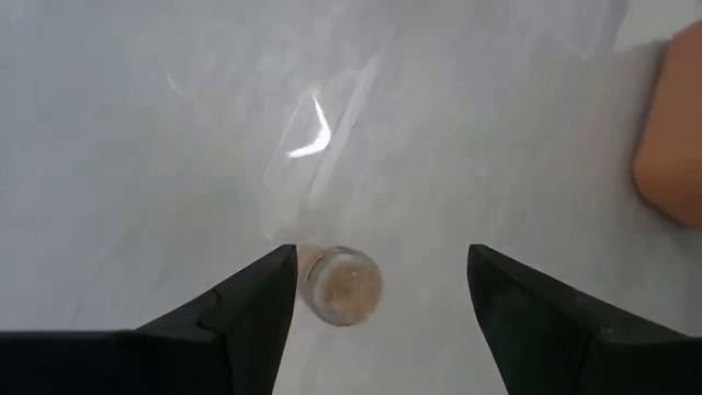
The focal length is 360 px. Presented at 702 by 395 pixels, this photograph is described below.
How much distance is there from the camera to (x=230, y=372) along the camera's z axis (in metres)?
0.060

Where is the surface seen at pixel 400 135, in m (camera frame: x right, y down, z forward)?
(0.034, -0.047, 0.255)

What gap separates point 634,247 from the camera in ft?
1.071

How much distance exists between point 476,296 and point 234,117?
0.590 feet

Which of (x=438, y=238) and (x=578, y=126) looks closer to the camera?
(x=438, y=238)

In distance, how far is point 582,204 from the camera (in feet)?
1.011

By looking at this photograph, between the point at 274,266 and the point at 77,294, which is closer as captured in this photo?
the point at 274,266

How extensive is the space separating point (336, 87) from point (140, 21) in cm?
12.1

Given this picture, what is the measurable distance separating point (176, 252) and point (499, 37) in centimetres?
28.9

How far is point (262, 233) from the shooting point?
8.67 inches

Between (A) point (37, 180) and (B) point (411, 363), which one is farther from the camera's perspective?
(B) point (411, 363)

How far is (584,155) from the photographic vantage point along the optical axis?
0.312 metres

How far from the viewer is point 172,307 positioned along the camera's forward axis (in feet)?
0.662

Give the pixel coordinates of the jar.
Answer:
[342,286]

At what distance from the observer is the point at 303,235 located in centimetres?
22.8

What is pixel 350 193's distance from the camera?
240 millimetres

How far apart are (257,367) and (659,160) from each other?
1.214ft

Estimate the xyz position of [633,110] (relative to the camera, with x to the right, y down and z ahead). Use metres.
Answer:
(0.268, -0.086, 0.336)
